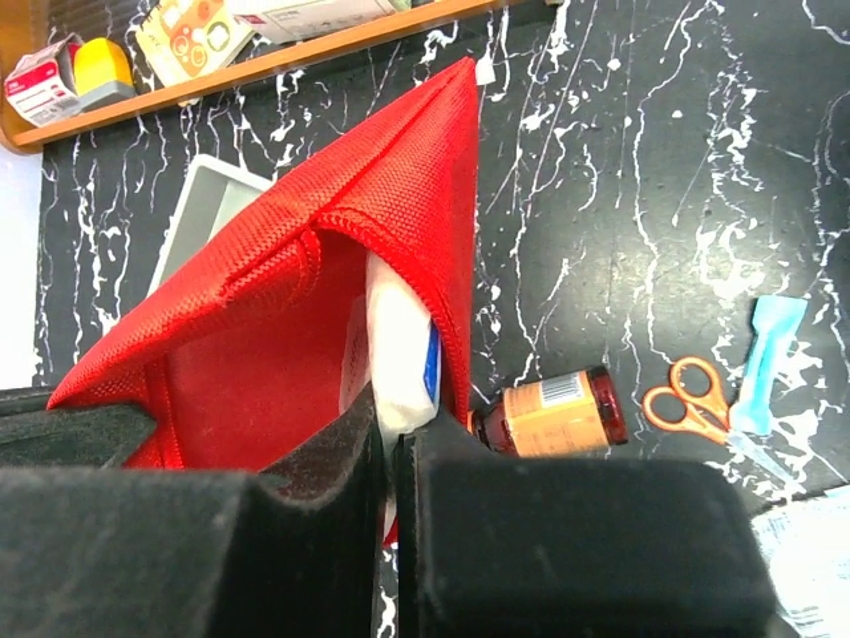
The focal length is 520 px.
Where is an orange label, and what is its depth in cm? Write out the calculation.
Location: (553, 415)
Edge pixels: (508, 429), (595, 408)
Size in pixels = sqrt((595 - 508)^2 + (429 - 408)^2) = 89 px
True size ≈ 4.7 cm
Distance from the camera = focal length * true size / size in pixels = 520 * 4.7 / 89 = 27.5 cm
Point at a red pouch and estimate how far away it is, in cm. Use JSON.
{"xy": [237, 355], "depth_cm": 14.5}
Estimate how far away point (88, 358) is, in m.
0.127
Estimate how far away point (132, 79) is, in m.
0.441
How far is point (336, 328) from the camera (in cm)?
14.6
